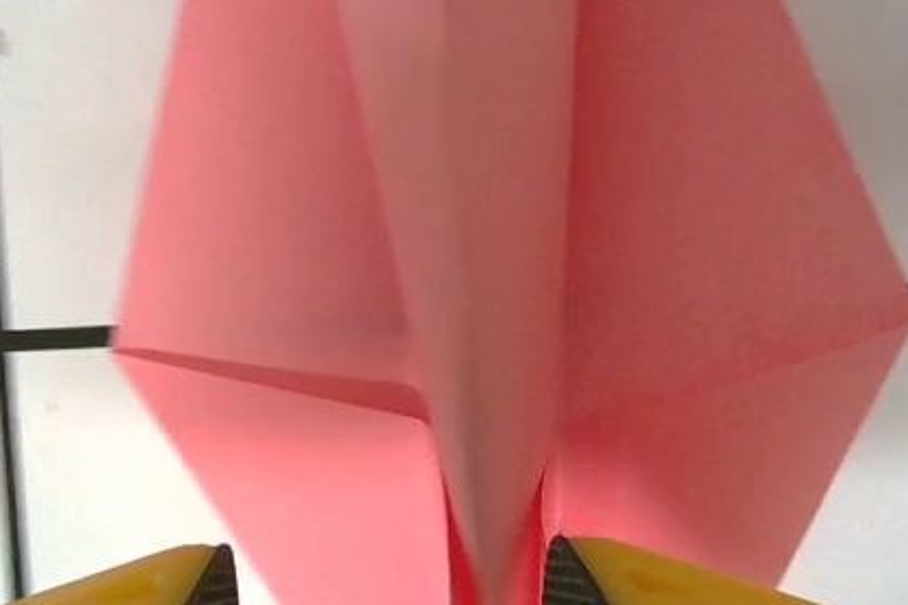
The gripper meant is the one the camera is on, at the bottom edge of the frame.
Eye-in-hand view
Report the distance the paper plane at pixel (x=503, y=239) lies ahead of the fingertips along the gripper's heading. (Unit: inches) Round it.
2 in.
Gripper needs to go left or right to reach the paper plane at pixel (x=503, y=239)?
Right.
